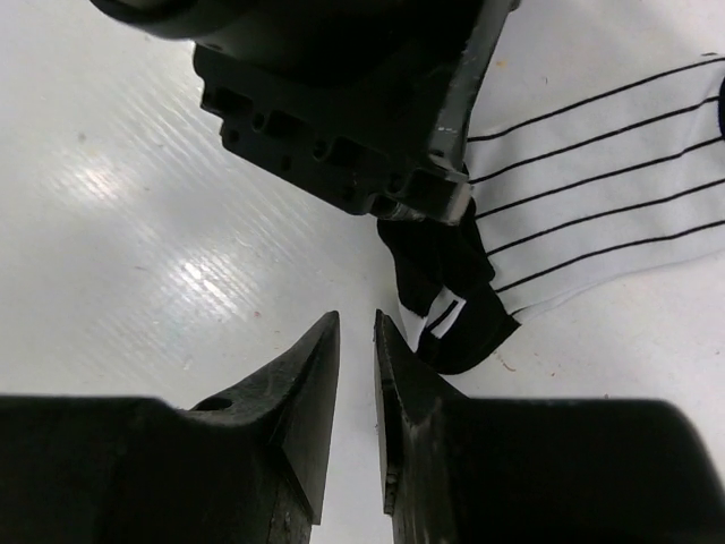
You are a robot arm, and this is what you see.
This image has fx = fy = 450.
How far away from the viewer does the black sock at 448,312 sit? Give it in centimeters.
19 cm.

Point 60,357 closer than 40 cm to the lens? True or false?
True

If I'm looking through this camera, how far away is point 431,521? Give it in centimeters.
About 3 cm from the camera.

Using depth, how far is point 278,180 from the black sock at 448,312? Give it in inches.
Just about 4 in.

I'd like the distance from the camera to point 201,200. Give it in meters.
Its depth is about 0.19 m.

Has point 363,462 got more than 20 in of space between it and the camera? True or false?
False

